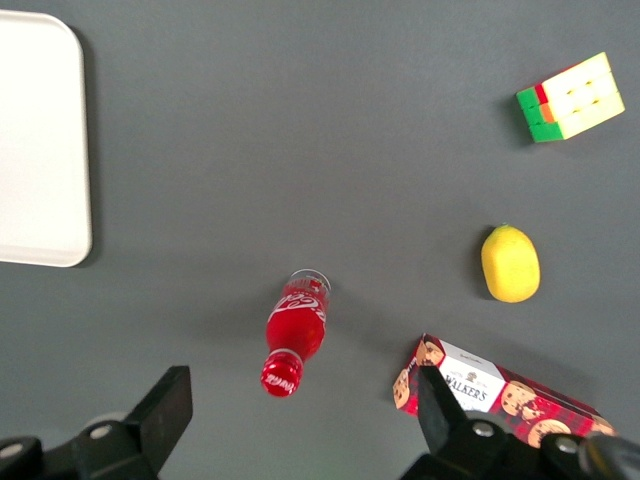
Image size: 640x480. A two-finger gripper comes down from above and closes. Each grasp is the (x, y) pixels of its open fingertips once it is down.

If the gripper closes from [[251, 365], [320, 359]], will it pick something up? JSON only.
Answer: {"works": true}

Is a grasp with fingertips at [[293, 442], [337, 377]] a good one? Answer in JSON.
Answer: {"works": false, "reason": "misses"}

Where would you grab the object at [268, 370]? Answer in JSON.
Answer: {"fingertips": [[240, 366], [328, 347]]}

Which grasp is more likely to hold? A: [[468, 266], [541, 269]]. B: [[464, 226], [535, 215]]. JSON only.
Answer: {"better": "A", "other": "slips"}

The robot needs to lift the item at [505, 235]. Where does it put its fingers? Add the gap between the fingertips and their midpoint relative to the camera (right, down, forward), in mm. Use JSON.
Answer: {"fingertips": [[470, 268], [539, 256]], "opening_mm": 75, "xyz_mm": [195, 24, 417]}

